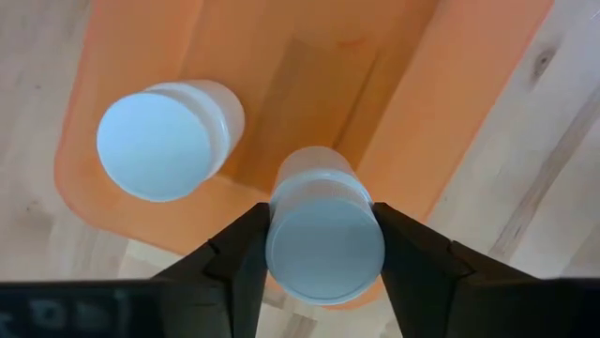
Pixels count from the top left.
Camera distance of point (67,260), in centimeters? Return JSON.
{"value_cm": 18.7}
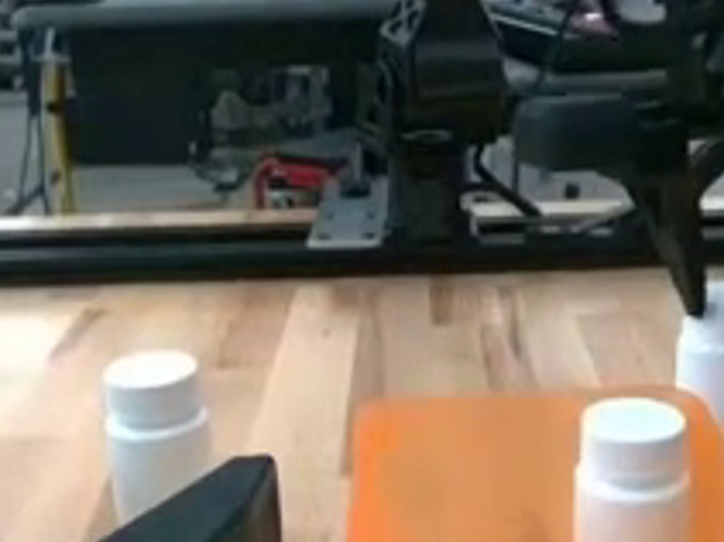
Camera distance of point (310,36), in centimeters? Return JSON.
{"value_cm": 105.5}
